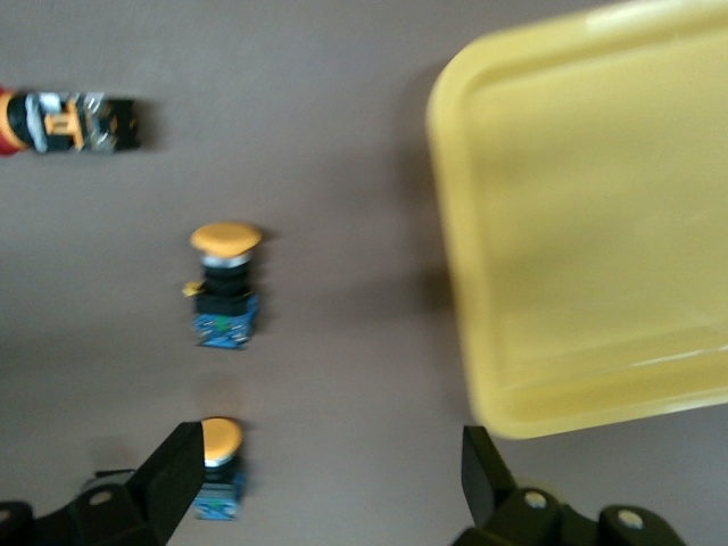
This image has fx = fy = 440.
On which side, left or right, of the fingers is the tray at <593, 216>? Right.
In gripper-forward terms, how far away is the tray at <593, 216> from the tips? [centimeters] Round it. About 13 centimeters.
